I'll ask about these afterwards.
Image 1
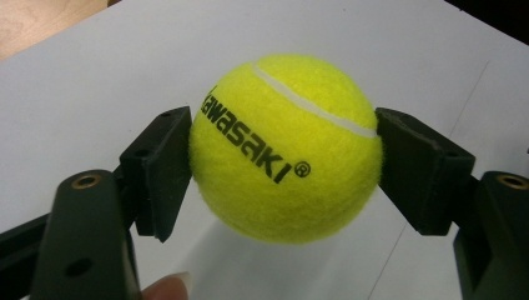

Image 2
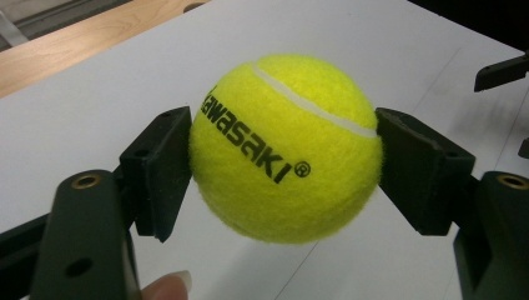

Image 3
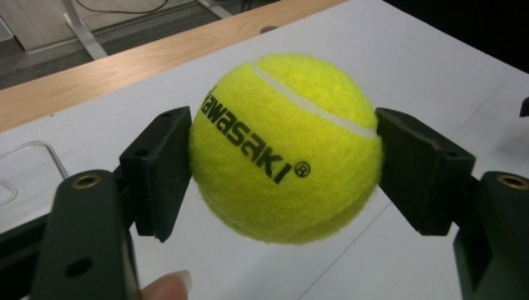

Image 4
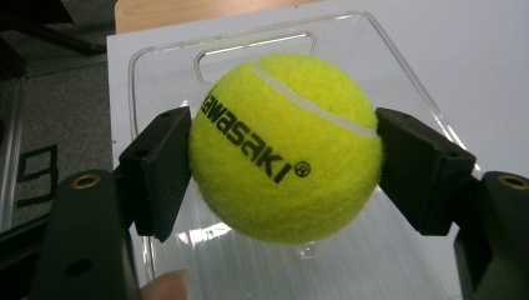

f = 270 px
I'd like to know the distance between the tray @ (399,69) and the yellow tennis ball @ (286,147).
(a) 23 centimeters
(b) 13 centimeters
a
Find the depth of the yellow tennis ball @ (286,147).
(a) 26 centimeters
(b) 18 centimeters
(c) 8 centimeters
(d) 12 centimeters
c
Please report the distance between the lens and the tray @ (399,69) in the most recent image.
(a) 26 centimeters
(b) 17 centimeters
a
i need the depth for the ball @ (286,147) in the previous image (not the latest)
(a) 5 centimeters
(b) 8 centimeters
b
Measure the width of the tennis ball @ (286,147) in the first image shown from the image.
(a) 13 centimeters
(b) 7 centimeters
b
